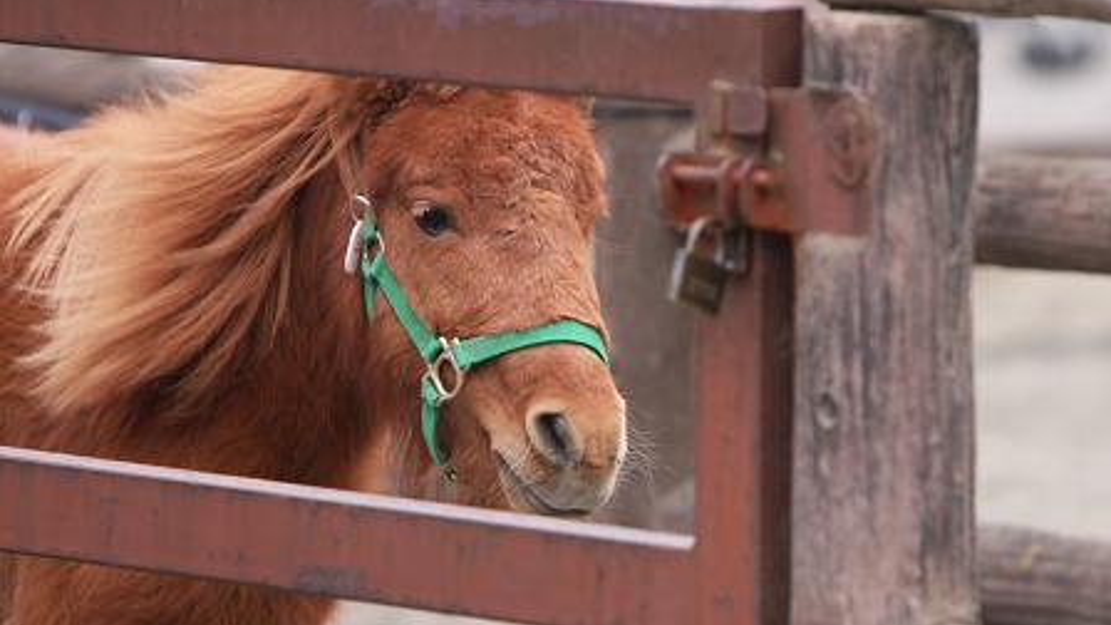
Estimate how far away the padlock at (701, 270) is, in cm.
494.1
